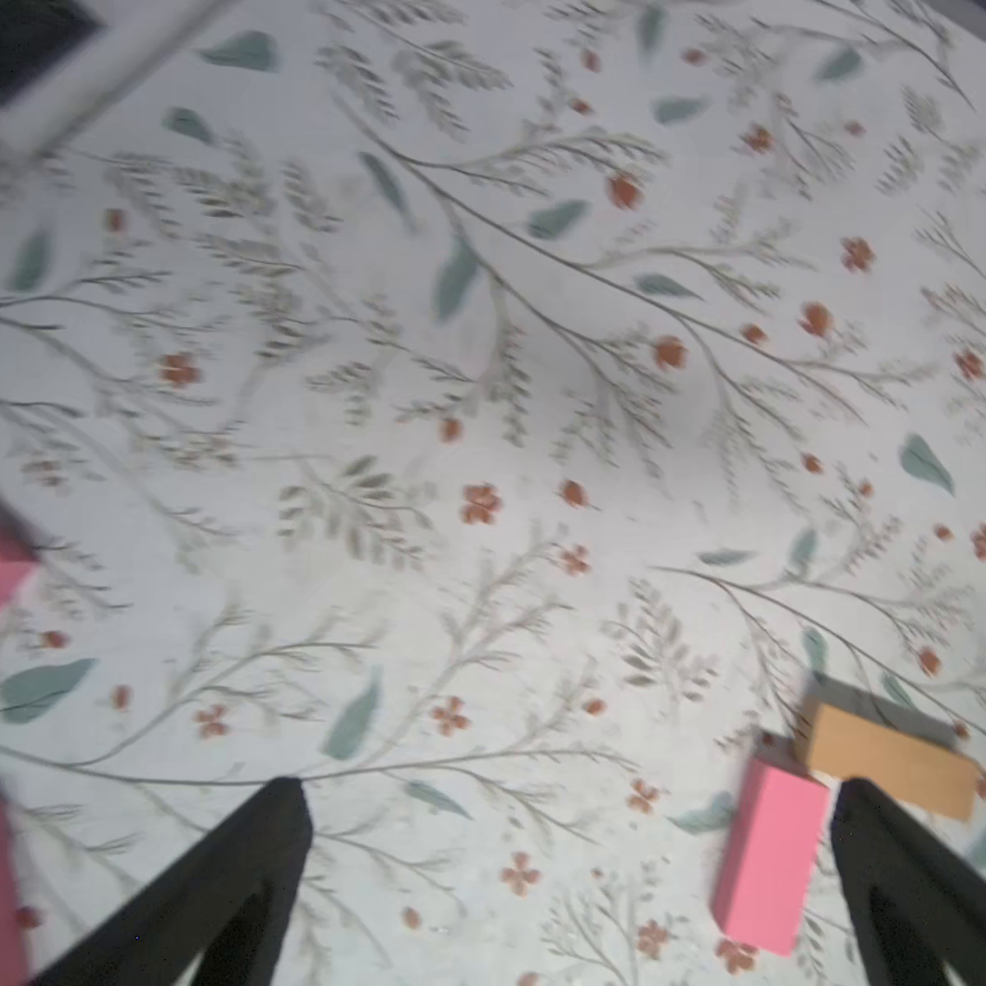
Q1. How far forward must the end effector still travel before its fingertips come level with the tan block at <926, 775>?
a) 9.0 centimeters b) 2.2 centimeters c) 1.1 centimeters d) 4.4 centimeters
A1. a

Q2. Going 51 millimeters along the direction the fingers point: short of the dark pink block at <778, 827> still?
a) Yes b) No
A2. a

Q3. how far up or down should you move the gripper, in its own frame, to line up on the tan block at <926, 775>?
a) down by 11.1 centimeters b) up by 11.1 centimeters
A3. a

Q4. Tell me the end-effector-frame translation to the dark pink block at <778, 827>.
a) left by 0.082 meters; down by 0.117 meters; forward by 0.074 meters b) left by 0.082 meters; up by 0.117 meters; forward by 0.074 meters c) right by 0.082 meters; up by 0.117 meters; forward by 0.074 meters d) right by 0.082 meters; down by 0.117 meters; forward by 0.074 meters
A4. d

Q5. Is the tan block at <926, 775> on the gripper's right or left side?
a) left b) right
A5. b

